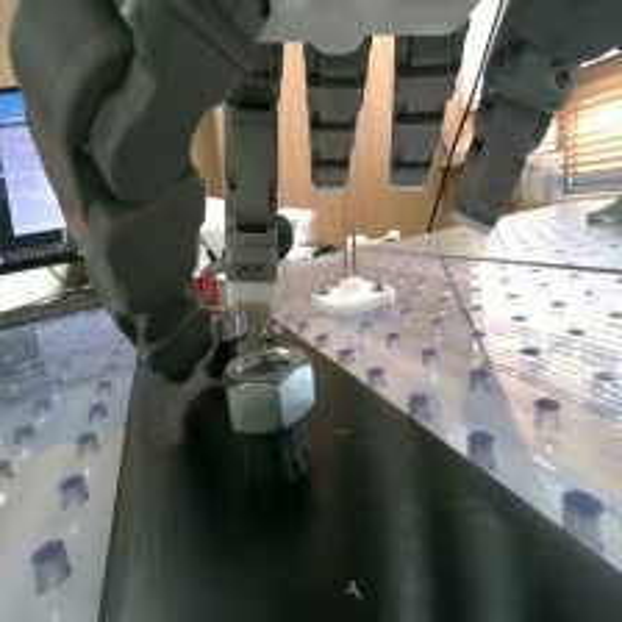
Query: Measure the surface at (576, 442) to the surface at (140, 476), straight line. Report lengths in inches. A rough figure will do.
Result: I get 4 inches.
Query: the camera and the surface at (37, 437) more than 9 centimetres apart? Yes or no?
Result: yes
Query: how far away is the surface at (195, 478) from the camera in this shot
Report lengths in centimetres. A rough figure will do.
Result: Looks like 9 centimetres.
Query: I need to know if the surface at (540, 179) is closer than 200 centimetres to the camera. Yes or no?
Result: no
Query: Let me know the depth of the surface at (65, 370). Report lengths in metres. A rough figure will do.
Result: I'd say 0.21 metres.
